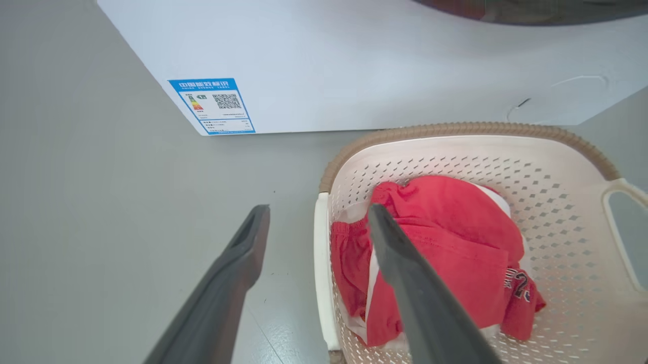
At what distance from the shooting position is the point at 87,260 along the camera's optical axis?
332mm

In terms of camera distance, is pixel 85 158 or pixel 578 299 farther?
pixel 85 158

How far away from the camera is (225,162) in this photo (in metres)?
0.383

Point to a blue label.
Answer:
(212, 106)

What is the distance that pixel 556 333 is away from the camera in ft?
0.788

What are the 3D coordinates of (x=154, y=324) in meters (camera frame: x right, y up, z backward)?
(-0.216, -0.168, -0.309)

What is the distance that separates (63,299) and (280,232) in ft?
0.997

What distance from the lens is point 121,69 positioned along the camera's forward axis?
1.426 ft

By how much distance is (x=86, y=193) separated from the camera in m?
0.362

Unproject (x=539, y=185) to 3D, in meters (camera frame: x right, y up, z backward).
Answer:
(0.245, 0.009, -0.273)

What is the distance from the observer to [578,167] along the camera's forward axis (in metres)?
0.237

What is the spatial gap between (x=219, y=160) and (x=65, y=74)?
35.6 centimetres

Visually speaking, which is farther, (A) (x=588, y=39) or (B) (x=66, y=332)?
(B) (x=66, y=332)

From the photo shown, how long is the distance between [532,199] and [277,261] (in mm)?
327

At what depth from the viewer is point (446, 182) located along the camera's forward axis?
28.2 cm

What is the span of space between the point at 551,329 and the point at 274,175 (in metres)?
0.380

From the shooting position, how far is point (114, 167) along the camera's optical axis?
37.6cm

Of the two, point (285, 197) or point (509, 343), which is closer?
point (509, 343)

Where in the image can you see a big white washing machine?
(354, 61)
